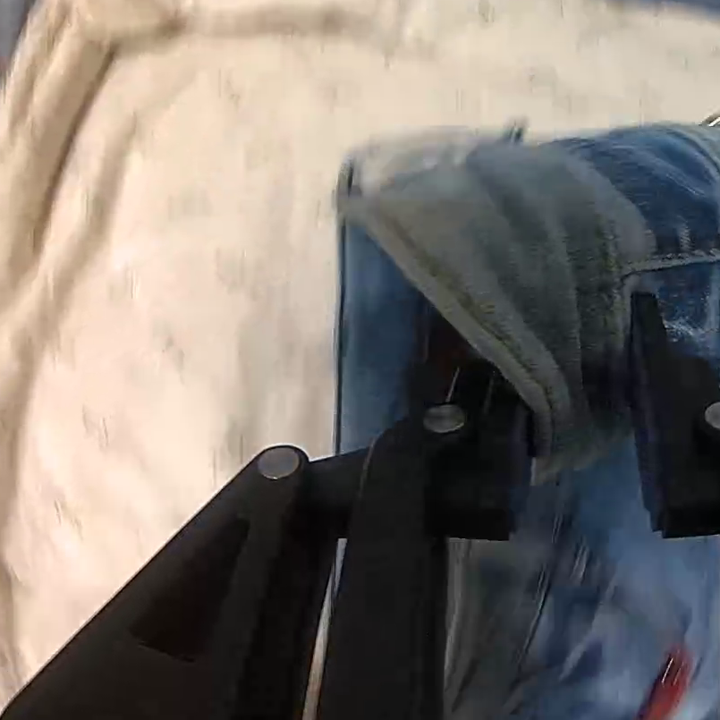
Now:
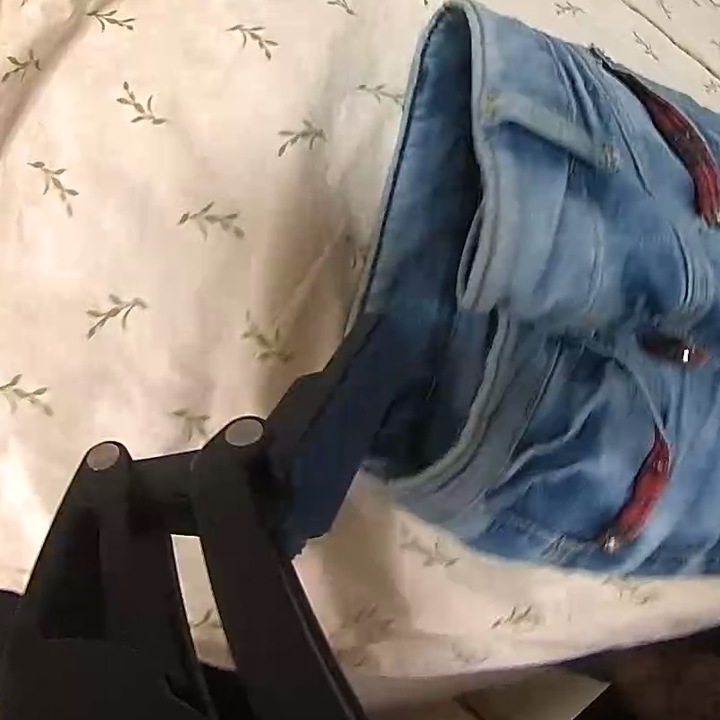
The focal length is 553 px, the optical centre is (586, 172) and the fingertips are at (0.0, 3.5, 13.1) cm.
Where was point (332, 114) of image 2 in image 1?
[264, 412]
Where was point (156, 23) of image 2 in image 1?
[97, 338]
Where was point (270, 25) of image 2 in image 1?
[191, 319]
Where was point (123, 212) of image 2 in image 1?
[124, 529]
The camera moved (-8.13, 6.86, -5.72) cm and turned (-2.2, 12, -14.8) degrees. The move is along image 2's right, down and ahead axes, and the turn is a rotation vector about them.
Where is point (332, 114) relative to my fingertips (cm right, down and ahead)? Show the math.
In image 1: (264, 412)
Lens distortion: too large to triangulate
Depth ≈ 20.8 cm
Right of the camera ≈ -10.4 cm
Down from the camera ≈ -2.3 cm
Offset = (right, down, depth) − fingertips = (-10.4, -2.3, 20.8) − (0.0, 3.5, 13.1) = (-10.4, -5.8, 7.7) cm
Between the fingers? no
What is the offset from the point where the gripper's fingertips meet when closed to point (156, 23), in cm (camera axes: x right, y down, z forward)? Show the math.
In image 1: (97, 338)
Lens distortion: too large to triangulate
Depth ≈ 16.9 cm
Right of the camera ≈ -17.5 cm
Down from the camera ≈ -6.1 cm
Offset = (right, down, depth) − fingertips = (-17.5, -6.1, 16.9) − (0.0, 3.5, 13.1) = (-17.5, -9.6, 3.8) cm
Between the fingers? no
